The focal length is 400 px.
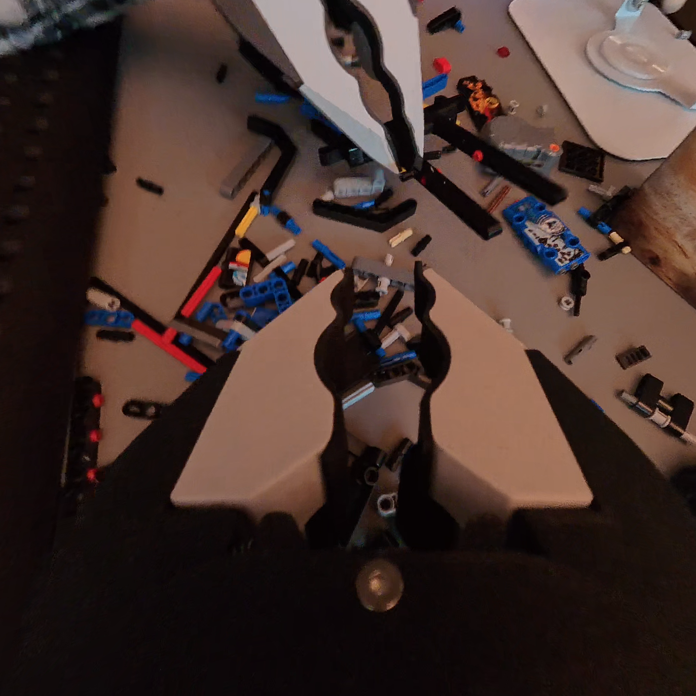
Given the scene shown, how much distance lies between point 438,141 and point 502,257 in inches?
4.17

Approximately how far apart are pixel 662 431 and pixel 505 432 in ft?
0.606

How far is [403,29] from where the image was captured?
170 mm

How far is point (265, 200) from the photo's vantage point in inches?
9.12

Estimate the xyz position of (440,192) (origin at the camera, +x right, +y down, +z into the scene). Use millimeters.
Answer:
(53, -88, 210)

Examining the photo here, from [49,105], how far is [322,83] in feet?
0.579

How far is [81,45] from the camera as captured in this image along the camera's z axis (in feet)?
0.874

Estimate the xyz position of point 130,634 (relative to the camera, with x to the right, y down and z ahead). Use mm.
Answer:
(-24, 32, 51)

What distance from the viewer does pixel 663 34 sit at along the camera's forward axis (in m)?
0.329

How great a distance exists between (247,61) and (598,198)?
0.930 feet

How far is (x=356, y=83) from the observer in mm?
177

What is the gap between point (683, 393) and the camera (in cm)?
20.4

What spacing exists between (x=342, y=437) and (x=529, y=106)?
1.104 ft

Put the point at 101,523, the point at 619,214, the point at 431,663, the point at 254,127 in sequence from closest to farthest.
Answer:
the point at 431,663, the point at 101,523, the point at 619,214, the point at 254,127

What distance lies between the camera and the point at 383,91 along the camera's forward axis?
0.288 meters

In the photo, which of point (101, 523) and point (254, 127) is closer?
point (101, 523)

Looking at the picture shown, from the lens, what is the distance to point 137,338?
213 millimetres

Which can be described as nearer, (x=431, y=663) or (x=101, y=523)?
(x=431, y=663)

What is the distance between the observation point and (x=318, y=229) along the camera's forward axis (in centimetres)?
24.1

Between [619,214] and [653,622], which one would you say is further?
[619,214]

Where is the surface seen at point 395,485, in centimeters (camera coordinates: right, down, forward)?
(2.4, 6.1, 18.8)

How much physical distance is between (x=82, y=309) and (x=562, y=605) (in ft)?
0.755

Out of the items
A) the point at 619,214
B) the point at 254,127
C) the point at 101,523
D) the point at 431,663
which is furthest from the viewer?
the point at 254,127
